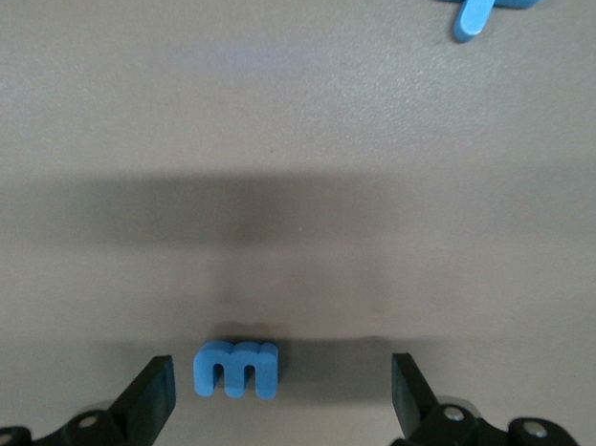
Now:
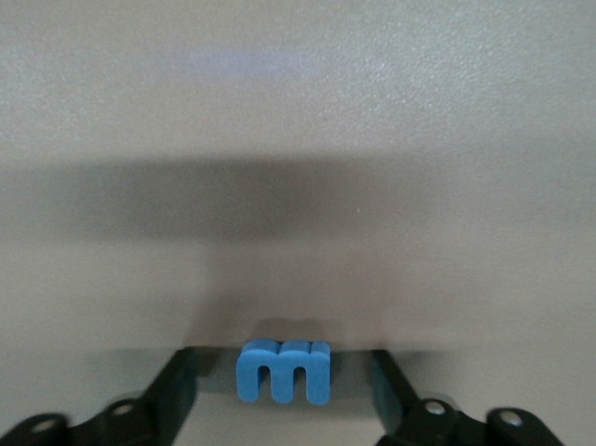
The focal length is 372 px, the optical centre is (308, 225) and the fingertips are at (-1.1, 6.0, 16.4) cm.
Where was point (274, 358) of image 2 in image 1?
[227, 357]
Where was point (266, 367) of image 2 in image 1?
[220, 365]
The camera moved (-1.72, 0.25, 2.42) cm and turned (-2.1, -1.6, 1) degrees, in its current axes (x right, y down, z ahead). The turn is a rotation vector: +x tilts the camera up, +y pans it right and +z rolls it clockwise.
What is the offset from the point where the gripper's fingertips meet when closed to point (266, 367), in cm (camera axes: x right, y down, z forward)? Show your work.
Match in image 1: (220, 365)
Lens distortion: small
Corrected for the turn = (220, 365) rotated by (2.1, 1.6, -1) degrees = (234, 350)
Disparity in x = 234 - 266 = -32 px
Pixels from centre = 234 - 308 = -74 px
Depth = (focal length · move right - pixels from centre · move ahead) / disparity = (372 · (-1.72) - (-74) · 2.42) / (-32) = (-639.84 - (-179.08)) / (-32) = -460.76 / (-32) = 14.4 cm
Right of the camera = (x - centre x) · depth / focal length = (266 - 308) · 14.4 / 372 = -1.6 cm
Down from the camera = (y - centre y) · depth / focal length = (367 - 225) · 14.4 / 372 = 5.5 cm
Offset = (right, down, depth) - fingertips = (-1.6, 5.5, 14.4) - (-1.1, 6.0, 16.4) = (-0.5, -0.5, -2.0) cm
Is that point where the fingertips would close? yes
